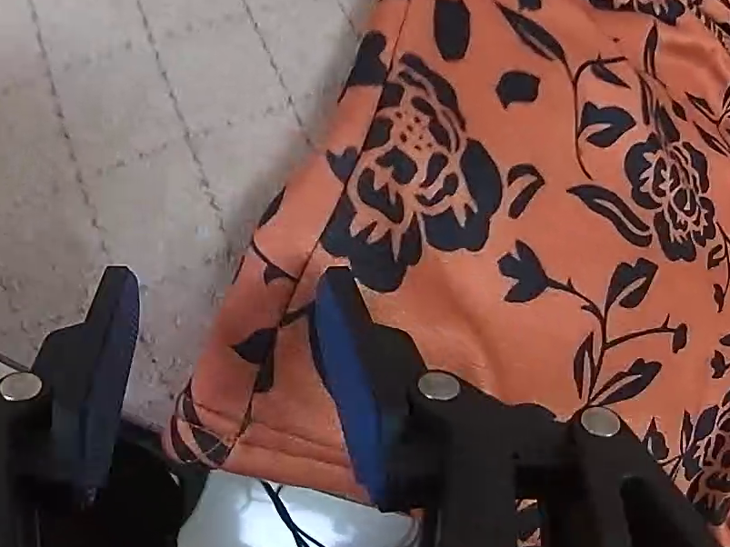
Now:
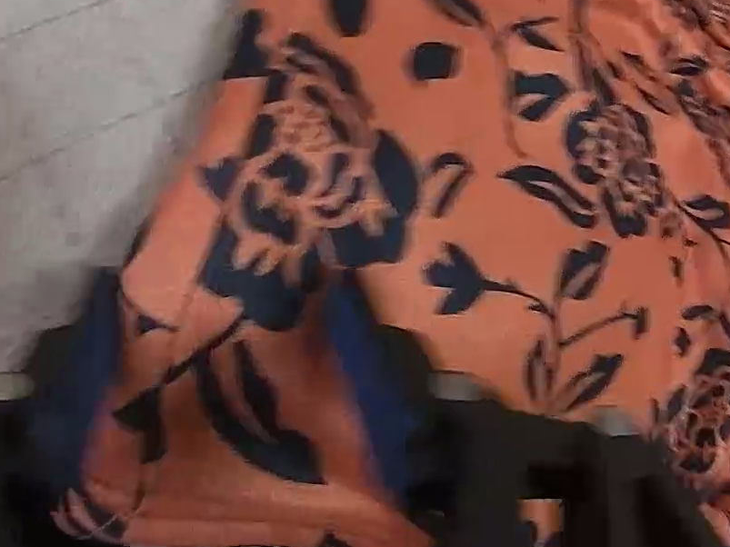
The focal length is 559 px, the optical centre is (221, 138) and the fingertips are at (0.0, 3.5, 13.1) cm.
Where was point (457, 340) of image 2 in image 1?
[518, 325]
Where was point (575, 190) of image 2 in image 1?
[633, 212]
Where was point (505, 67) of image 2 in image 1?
[580, 98]
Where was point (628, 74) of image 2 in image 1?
[691, 115]
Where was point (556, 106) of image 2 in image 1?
[621, 136]
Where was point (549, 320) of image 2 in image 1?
[598, 321]
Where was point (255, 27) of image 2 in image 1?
[373, 46]
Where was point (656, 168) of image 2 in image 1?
[709, 202]
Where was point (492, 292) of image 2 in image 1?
[552, 289]
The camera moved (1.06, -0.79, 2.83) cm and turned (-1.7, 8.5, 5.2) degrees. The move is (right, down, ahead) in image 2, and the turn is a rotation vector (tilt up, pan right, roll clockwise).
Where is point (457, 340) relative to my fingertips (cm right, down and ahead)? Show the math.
Match in image 1: (518, 325)
Lens distortion: large, but it mostly cancels out here
Corrected for the turn = (518, 325) rotated by (1.7, -8.5, -5.2) degrees = (430, 273)
Disparity in y = 273 - 340 = -67 px
Pixels from centre = 273 - 138 = 135 px
Depth = (focal length * move down - pixels from centre * move ahead) / disparity = (559 * (-0.79) - 135 * 2.83) / (-67) = (-441.61 - 382.05) / (-67) = -823.66 / (-67) = 12.3 cm
Right of the camera: about 5.9 cm
Down from the camera: about 5.0 cm
Offset = (right, down, depth) - fingertips = (5.9, 5.0, 12.3) - (0.0, 3.5, 13.1) = (5.9, 1.5, -0.8) cm
Between the fingers? no
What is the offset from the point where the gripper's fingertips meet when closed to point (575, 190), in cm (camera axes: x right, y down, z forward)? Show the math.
Match in image 1: (633, 212)
Lens distortion: too large to triangulate
Depth: about 15.7 cm
Right of the camera: about 11.7 cm
Down from the camera: about 1.7 cm
Offset = (right, down, depth) - fingertips = (11.7, 1.7, 15.7) - (0.0, 3.5, 13.1) = (11.7, -1.8, 2.6) cm
Between the fingers? no
